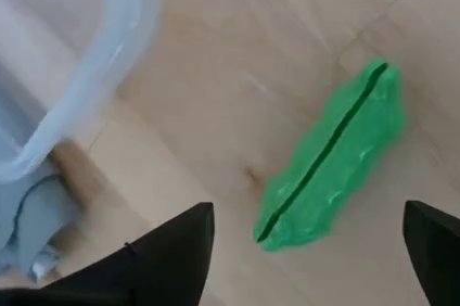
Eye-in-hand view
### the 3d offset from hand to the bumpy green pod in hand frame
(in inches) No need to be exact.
It needs 0 inches right, 0 inches up and 1 inch forward.

